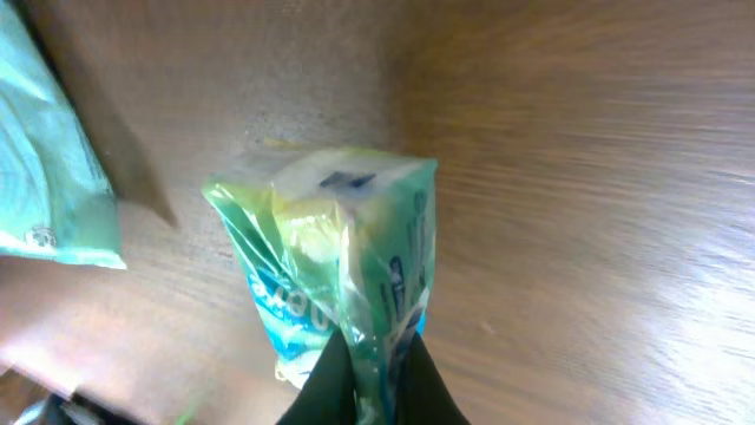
TCP to the teal tissue packet at 59,214 along tool axis:
3.3 inches
the teal tissue packet at 59,214 left or right of hand:
left
